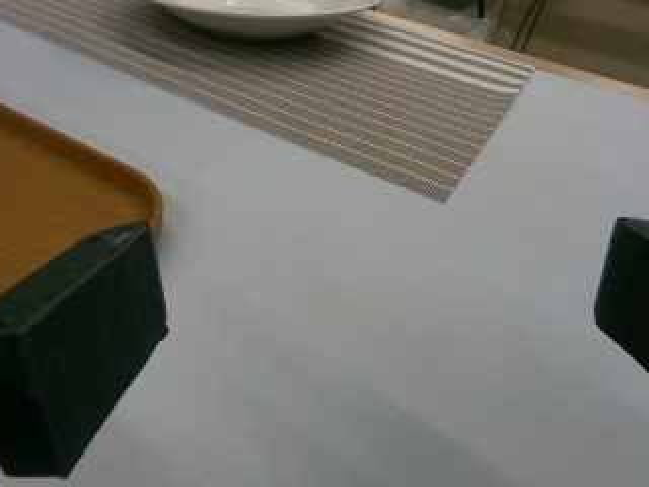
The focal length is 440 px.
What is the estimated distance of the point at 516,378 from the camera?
0.141 metres

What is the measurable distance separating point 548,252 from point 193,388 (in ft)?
0.494

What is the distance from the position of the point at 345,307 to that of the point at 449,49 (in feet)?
0.899

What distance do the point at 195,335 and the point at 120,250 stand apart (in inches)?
3.01

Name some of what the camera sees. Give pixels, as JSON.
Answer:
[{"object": "plate", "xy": [258, 11]}]

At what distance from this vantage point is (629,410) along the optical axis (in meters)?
0.134

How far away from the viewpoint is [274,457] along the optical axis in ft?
0.391

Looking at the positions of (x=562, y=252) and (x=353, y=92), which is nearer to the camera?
(x=562, y=252)

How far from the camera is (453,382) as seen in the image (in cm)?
13.8

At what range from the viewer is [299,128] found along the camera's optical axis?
24.3cm

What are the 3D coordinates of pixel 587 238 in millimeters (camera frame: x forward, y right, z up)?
(193, 120, 2)

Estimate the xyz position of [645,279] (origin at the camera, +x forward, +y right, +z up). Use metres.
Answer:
(0.074, 0.057, -0.006)

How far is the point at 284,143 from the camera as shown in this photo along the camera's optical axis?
233 millimetres

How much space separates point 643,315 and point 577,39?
1.412 m

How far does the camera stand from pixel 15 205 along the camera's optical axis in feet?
0.594

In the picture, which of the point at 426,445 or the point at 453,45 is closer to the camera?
the point at 426,445

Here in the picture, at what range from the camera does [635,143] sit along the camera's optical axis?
25.8 centimetres

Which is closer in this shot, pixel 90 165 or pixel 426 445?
pixel 426 445
